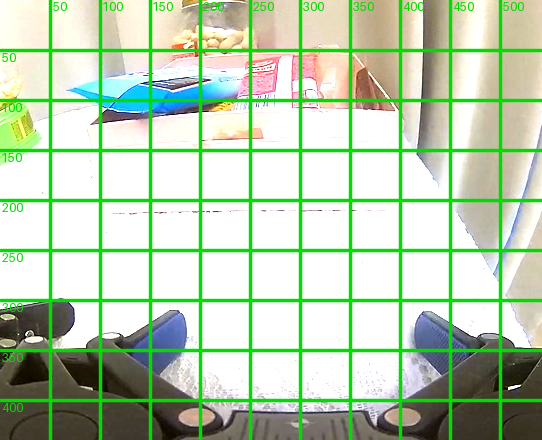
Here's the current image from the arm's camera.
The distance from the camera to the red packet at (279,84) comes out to 23.1 cm.
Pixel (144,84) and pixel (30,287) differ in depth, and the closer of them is pixel (30,287).
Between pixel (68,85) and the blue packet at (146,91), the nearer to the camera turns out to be the blue packet at (146,91).
